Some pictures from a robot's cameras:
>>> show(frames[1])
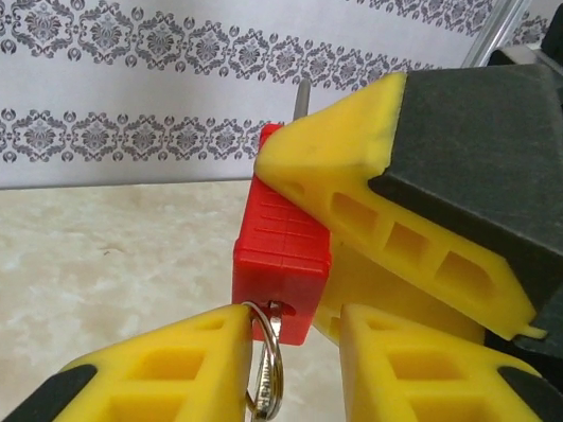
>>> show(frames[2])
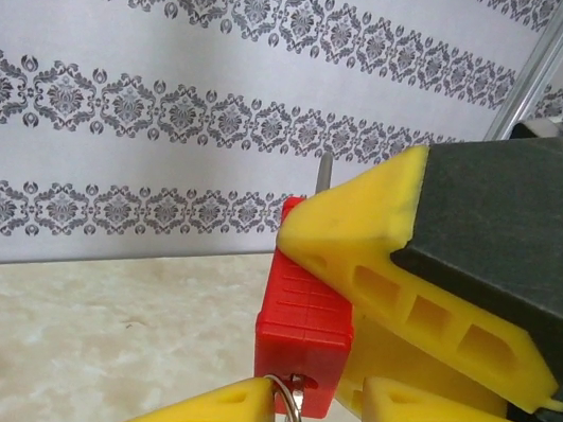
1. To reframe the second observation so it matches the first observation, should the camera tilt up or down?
Down.
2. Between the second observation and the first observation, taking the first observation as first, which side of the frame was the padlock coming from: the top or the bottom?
The top.
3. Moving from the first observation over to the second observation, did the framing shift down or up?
Up.
